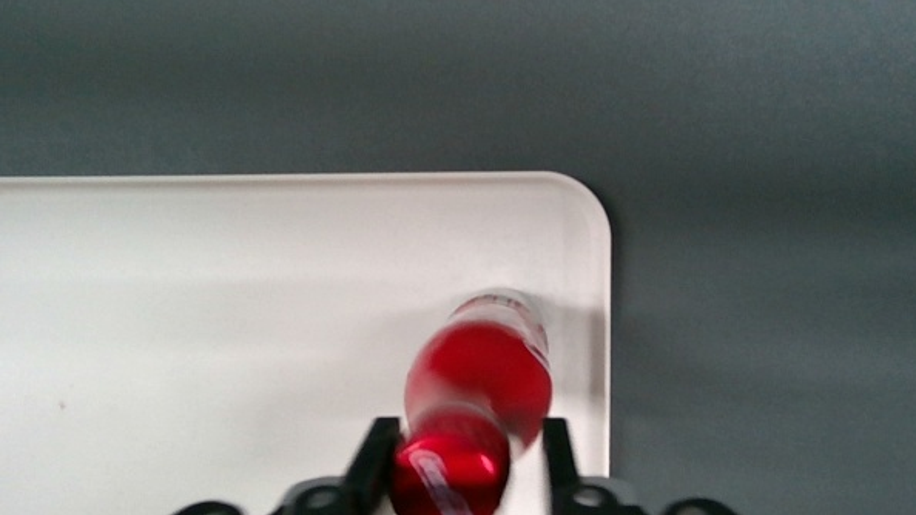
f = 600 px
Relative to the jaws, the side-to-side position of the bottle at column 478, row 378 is 3mm to the right.
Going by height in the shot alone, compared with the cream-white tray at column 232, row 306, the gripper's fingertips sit lower.
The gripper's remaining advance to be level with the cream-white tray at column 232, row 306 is 171mm.
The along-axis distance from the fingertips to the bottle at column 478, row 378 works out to 28mm.
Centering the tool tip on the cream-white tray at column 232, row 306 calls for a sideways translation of 139mm to the left.
